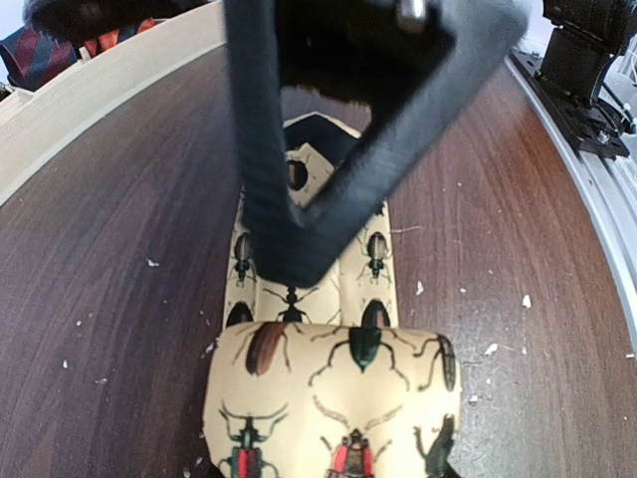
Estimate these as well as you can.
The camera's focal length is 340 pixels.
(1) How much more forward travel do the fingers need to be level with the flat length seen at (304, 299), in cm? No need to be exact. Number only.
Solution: 4
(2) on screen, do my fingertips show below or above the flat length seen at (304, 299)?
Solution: below
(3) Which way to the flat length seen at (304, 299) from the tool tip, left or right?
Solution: left
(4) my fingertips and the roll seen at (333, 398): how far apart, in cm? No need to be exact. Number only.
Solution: 4
